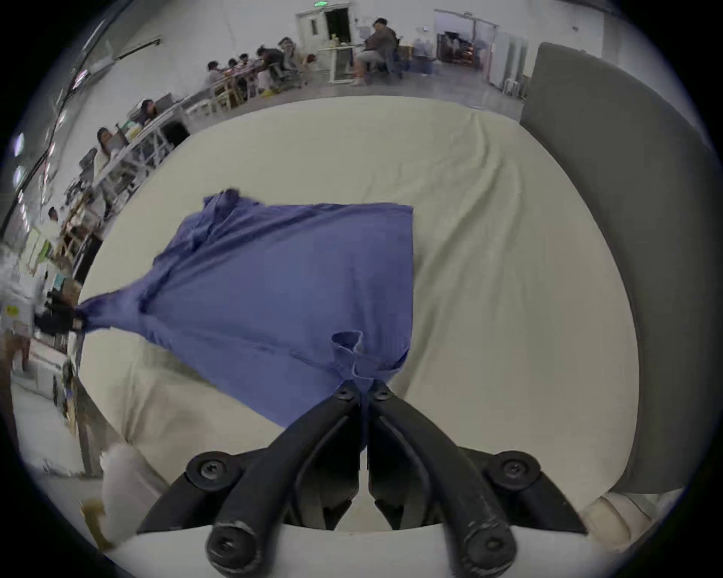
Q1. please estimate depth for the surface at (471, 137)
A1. about 48 cm

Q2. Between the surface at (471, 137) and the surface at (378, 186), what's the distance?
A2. about 41 cm

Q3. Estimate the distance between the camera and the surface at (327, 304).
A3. about 21 cm

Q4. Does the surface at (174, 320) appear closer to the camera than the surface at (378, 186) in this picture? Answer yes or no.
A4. yes

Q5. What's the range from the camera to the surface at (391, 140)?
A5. about 46 cm

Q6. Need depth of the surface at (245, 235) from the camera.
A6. about 26 cm

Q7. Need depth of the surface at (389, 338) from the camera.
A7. about 21 cm

